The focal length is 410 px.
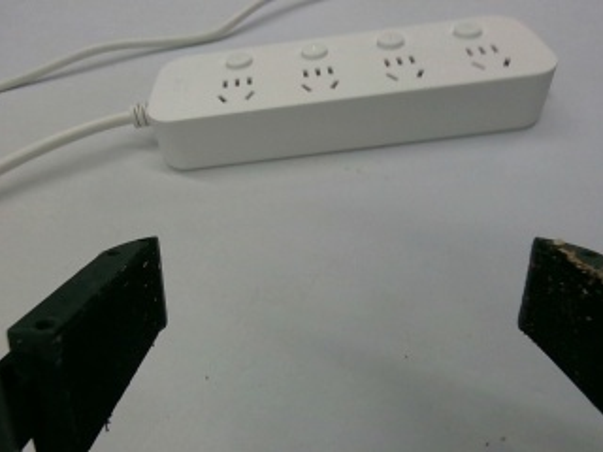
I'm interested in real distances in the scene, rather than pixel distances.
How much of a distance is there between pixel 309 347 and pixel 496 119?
15.1 centimetres

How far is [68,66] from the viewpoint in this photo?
1.044 ft

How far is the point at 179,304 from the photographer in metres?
0.162

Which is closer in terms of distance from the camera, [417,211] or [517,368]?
[517,368]

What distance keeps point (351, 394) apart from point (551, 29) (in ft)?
0.939

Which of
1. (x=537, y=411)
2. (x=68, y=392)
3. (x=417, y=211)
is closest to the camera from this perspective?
(x=68, y=392)

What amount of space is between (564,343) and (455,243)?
9.0 cm

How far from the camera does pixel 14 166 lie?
0.709 ft

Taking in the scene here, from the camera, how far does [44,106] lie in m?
0.281

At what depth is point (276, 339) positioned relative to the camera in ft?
0.483

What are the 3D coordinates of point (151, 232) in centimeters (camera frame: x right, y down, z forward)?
(-7.0, 0.3, 19.0)

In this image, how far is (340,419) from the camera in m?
0.127

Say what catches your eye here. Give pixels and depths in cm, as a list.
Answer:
- strip (355,89): 19.8 cm

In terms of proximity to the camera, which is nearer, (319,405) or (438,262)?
(319,405)

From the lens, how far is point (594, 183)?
182 millimetres

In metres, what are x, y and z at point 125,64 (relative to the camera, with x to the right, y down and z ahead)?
(-0.134, -0.122, 0.309)

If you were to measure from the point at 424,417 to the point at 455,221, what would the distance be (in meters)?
0.084

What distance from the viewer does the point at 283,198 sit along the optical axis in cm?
19.6
